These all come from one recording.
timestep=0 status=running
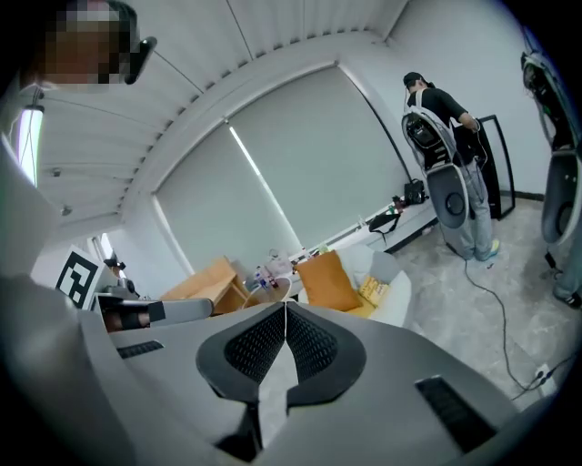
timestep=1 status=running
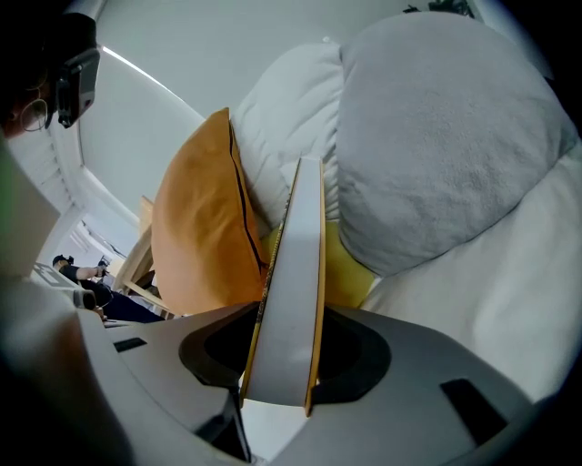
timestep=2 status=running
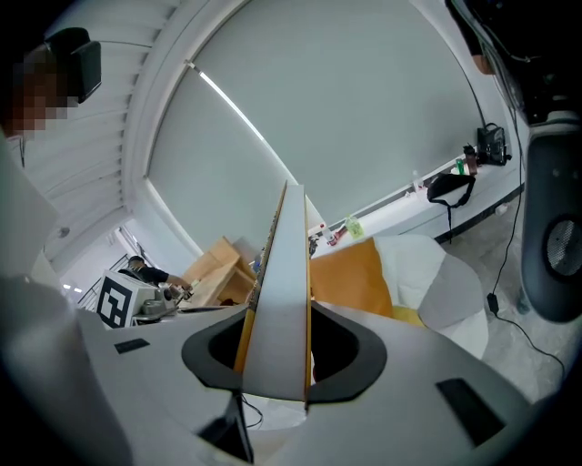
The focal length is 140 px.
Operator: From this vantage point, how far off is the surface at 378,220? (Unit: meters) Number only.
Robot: 0.85
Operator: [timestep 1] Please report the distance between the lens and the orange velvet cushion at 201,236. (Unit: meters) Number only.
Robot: 0.21
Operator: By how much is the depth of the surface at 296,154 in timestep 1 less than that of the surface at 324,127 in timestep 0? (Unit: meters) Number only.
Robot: 1.19
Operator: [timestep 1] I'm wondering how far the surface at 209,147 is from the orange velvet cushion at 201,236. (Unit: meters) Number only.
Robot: 0.20
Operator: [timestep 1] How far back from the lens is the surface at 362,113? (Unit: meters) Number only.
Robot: 0.10
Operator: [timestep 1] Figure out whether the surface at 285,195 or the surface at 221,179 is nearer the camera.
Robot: surface at 221,179
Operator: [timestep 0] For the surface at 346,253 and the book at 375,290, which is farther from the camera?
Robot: surface at 346,253
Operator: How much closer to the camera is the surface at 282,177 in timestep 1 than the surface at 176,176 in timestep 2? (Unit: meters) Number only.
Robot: 1.01
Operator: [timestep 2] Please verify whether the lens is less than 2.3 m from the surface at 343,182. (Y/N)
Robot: Y
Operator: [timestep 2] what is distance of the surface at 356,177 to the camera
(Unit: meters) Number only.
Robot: 0.90
